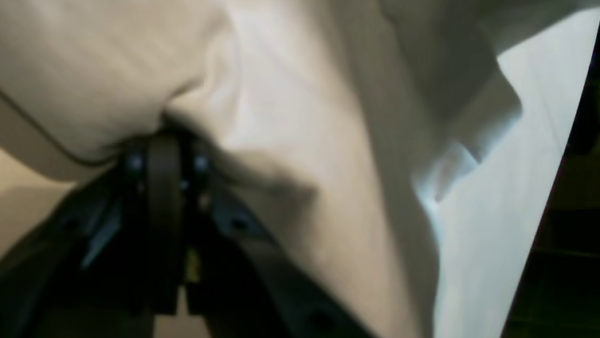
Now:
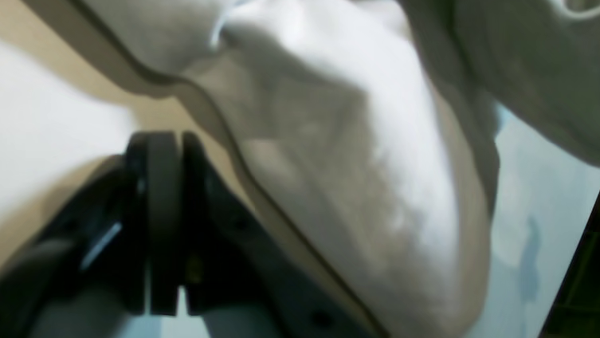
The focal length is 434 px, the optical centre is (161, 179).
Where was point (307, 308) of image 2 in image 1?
on the gripper
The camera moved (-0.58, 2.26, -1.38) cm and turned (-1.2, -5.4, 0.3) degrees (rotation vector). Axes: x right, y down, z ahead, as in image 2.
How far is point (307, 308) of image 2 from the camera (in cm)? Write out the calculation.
Match in image 1: it moves with the camera, so can't triangulate
Depth ≈ 6.5 cm
